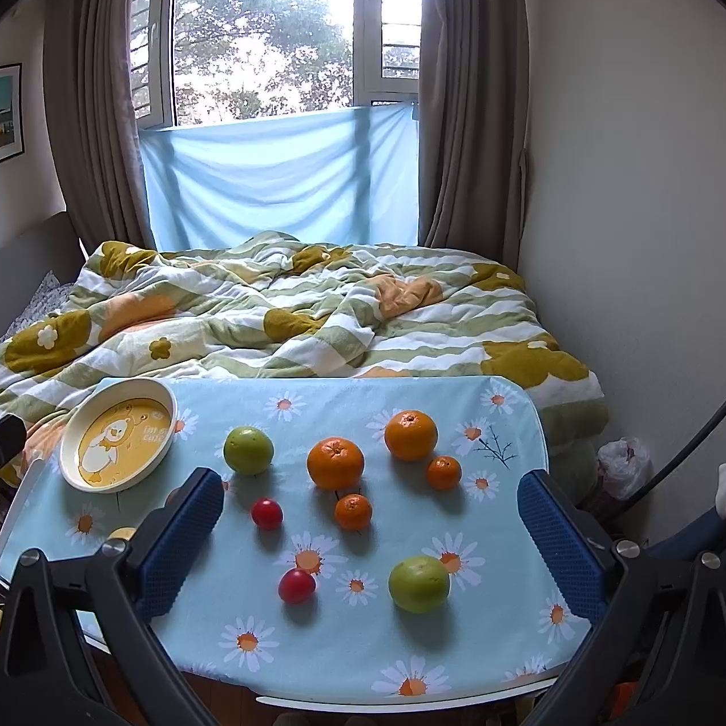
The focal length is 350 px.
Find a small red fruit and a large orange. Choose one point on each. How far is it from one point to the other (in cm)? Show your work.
Small red fruit: pixel (295, 585), depth ≈ 25.9 cm
Large orange: pixel (410, 433), depth ≈ 36.5 cm
Offset in the image plane ≈ 16.0 cm
Depth offset = 36.5 - 25.9 = 10.6 cm
Straight-line distance = √(offset in the image plane² + depth offset²) = √(16.0² + 10.6²) = 19.2 cm
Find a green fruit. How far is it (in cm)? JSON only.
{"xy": [419, 580], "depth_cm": 24.3}
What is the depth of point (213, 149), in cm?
124.8
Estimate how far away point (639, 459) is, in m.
0.623
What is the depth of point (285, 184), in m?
1.396
